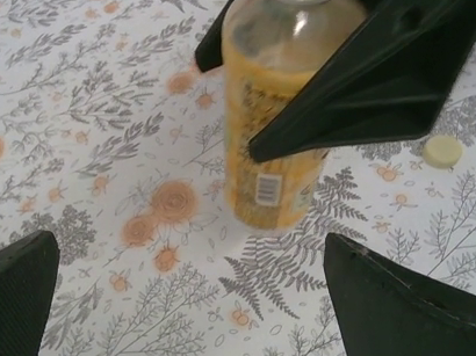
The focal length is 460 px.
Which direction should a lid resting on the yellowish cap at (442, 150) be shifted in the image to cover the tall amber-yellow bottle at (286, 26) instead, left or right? left
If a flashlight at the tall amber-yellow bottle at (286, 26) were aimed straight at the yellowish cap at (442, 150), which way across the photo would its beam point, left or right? right
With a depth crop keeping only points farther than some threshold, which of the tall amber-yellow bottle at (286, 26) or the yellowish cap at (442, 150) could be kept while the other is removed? the yellowish cap
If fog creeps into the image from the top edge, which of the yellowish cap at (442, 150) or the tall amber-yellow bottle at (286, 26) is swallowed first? the tall amber-yellow bottle
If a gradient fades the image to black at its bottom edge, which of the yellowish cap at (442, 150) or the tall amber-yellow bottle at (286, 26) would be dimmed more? the yellowish cap
